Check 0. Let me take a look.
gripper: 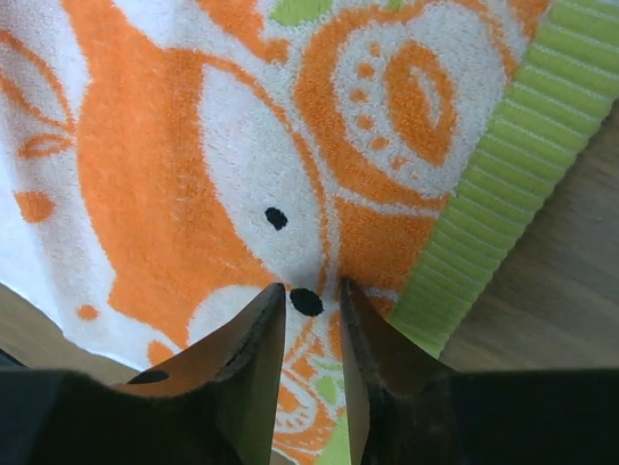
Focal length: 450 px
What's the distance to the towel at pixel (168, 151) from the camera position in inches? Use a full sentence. Along the camera's viewing axis, the towel at pixel (168, 151) is 5.6 inches out.
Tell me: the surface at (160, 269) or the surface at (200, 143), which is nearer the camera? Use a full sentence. For the surface at (160, 269) versus the surface at (200, 143), closer to the camera is the surface at (200, 143).
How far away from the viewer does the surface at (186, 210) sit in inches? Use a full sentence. The estimated depth of the surface at (186, 210) from the camera is 6.0 inches.
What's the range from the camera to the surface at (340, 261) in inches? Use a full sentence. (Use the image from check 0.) The surface at (340, 261) lies at roughly 5.4 inches from the camera.
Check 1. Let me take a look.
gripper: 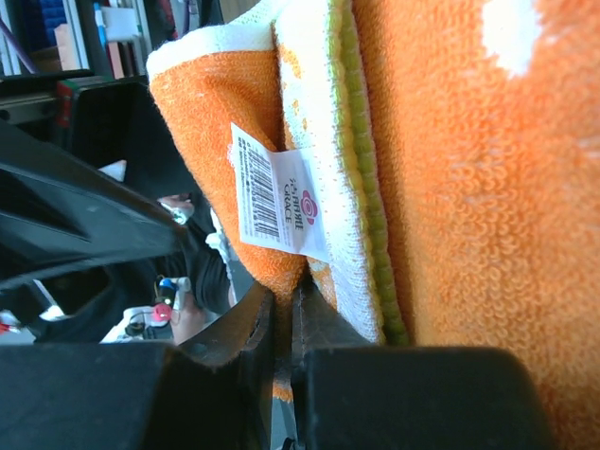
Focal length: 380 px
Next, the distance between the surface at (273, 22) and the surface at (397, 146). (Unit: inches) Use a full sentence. Taking depth into account, the surface at (273, 22) and the surface at (397, 146) are 2.1 inches apart.
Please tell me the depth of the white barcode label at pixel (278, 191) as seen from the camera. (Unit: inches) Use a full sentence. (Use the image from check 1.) In camera coordinates, the white barcode label at pixel (278, 191) has a depth of 4.4 inches.
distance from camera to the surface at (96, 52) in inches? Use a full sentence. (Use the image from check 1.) Looking through the camera, the surface at (96, 52) is about 70.9 inches away.
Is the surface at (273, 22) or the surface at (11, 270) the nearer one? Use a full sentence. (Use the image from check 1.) When the surface at (273, 22) and the surface at (11, 270) are compared by distance to the camera, the closer is the surface at (273, 22).
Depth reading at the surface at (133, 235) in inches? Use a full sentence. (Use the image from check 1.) Relative to the camera, the surface at (133, 235) sits at a depth of 5.0 inches.
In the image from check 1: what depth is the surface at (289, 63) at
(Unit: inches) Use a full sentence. The camera sees the surface at (289, 63) at a depth of 4.0 inches.
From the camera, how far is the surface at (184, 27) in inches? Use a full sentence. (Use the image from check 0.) The camera sees the surface at (184, 27) at a depth of 4.4 inches.
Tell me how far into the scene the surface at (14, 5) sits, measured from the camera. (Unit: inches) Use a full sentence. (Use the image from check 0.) The range from the camera to the surface at (14, 5) is 5.4 inches.
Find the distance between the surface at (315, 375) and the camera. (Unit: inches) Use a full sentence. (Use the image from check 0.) Looking through the camera, the surface at (315, 375) is about 7.0 inches away.
